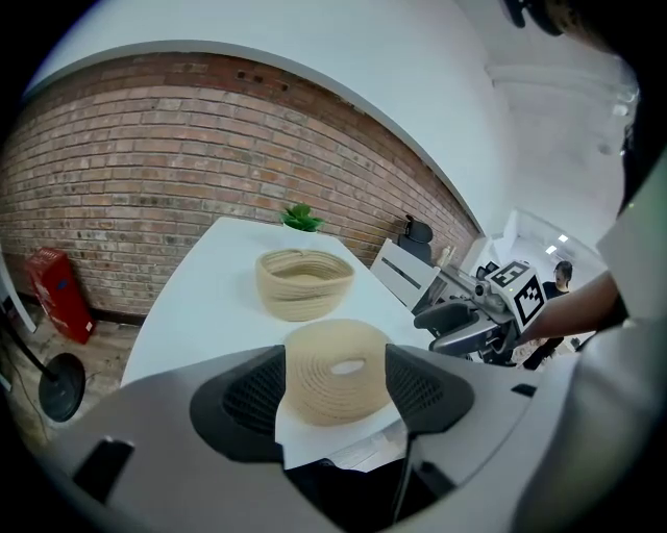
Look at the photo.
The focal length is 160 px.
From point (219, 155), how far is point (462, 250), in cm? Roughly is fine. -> 281 centimeters
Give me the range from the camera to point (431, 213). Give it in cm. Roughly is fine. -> 125 centimeters
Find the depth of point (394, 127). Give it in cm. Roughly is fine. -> 63 centimeters
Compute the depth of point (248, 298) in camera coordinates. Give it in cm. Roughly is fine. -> 29 centimeters
